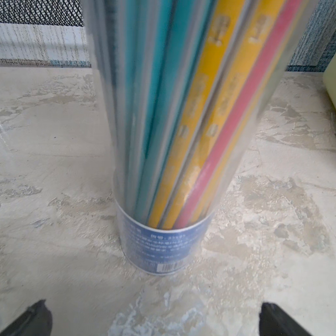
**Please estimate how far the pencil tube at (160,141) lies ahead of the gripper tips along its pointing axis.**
0.012 metres.

